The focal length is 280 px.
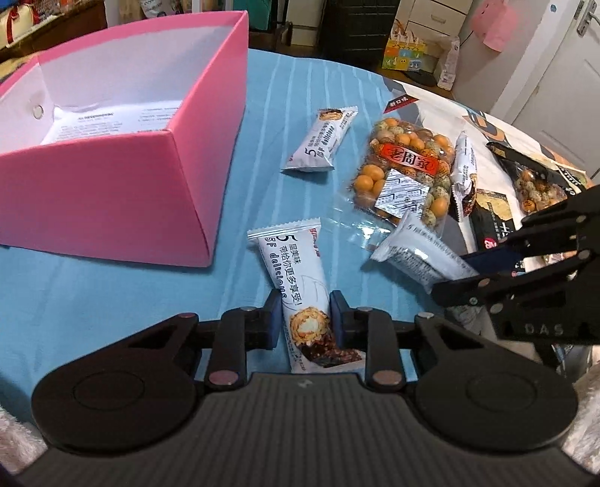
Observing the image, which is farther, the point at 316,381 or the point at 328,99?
the point at 328,99

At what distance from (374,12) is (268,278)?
1424 millimetres

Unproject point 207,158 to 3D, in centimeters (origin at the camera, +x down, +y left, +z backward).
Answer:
(-4.0, 5.3, -14.4)

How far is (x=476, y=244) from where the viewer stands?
0.231 metres

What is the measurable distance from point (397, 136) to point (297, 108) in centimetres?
11.8

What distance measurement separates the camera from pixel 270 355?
6.16 inches

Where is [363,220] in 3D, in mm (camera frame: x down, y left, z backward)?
(-9, -49, -225)

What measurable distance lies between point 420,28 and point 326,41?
2.003 ft

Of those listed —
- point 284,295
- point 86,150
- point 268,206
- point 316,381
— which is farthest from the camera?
point 268,206

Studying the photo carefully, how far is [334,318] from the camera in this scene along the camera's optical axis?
0.435ft

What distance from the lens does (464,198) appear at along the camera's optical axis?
230 millimetres

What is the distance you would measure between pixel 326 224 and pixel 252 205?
0.061m

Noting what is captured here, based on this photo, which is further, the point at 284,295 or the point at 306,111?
the point at 306,111

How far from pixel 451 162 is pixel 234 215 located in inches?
8.41

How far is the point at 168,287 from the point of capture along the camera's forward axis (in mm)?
173

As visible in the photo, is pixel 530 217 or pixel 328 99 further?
pixel 328 99

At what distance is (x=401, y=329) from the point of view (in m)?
0.092

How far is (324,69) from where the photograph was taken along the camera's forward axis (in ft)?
1.203

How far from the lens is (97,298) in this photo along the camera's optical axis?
0.516ft

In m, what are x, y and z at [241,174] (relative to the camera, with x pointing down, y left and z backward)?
(-0.049, 0.054, -0.236)

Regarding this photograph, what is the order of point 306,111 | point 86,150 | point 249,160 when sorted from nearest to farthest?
1. point 86,150
2. point 249,160
3. point 306,111

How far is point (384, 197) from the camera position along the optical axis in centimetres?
22.5

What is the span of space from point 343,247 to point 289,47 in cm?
157.0
